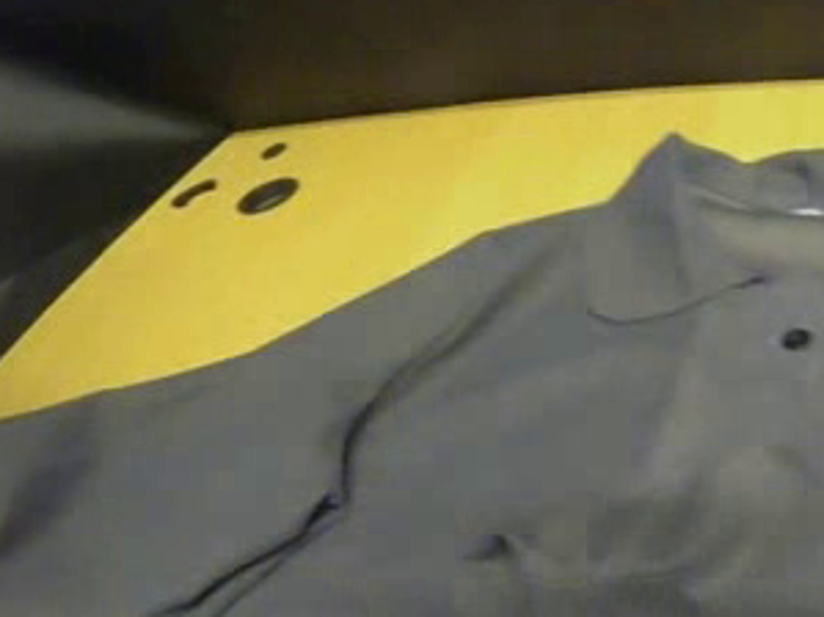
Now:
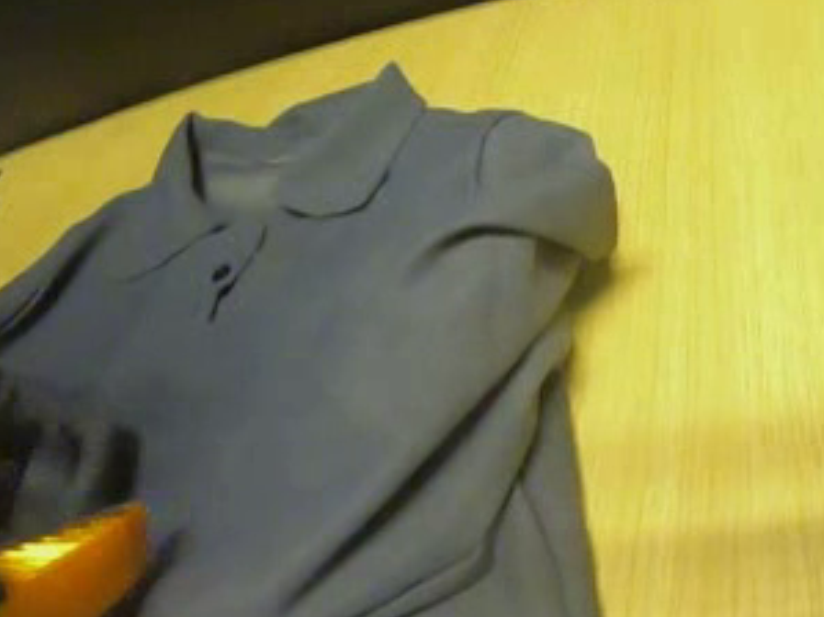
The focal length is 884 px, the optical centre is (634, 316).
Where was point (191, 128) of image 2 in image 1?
[669, 150]
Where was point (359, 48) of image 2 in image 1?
[814, 95]
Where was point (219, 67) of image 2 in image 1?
[627, 79]
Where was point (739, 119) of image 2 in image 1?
out of view
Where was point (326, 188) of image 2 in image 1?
out of view
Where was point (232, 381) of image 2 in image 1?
out of view
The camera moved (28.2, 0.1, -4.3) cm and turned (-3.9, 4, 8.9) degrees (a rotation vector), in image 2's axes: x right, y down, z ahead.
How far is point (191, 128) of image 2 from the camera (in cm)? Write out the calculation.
Match in image 1: (669, 150)
Lens distortion: too large to triangulate
Depth ~ 56.8 cm
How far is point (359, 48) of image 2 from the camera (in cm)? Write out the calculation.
Match in image 1: (814, 95)
Lens distortion: too large to triangulate
Depth ~ 65.7 cm
